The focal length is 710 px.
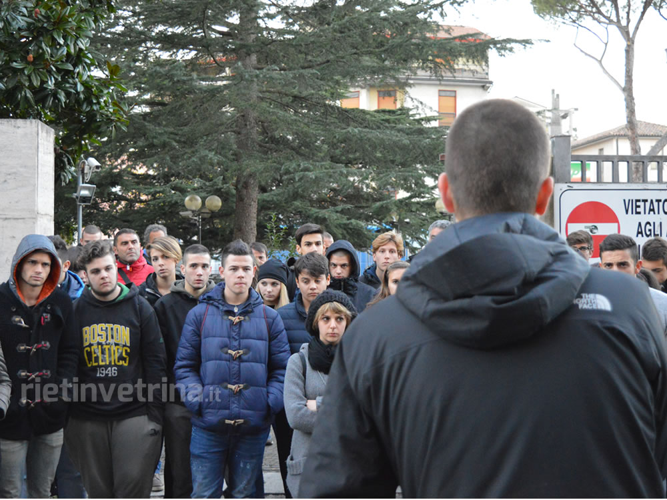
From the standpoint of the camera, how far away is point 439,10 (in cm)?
1931

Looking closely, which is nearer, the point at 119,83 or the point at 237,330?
the point at 237,330

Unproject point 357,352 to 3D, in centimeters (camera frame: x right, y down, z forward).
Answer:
(5, 21, 144)

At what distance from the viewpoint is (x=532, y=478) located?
131 centimetres

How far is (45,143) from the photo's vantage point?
23.4ft

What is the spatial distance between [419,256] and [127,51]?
19.1 m

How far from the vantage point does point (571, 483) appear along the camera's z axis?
4.28 feet

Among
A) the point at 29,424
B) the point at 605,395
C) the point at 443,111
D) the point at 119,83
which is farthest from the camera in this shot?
the point at 443,111

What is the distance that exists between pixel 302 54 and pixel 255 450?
16.0m

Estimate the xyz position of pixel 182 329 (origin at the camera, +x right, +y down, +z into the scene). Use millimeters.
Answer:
(-1134, 598, 5301)

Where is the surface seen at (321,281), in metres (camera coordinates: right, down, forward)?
(-0.10, 0.25, 5.60)

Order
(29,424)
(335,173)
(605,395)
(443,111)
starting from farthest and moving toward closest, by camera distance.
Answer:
(443,111) → (335,173) → (29,424) → (605,395)

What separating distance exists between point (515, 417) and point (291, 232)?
769 inches

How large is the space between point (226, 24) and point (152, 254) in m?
14.6

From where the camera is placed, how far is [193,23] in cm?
1855

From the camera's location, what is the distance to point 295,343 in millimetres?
5465

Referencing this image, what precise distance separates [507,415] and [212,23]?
18831mm

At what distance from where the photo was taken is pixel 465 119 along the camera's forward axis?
4.92 feet

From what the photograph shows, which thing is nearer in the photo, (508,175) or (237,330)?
(508,175)

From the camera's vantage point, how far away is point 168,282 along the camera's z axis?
6.05m

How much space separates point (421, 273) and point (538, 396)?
1.03 ft

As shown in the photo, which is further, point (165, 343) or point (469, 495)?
point (165, 343)

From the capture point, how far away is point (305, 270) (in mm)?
5625
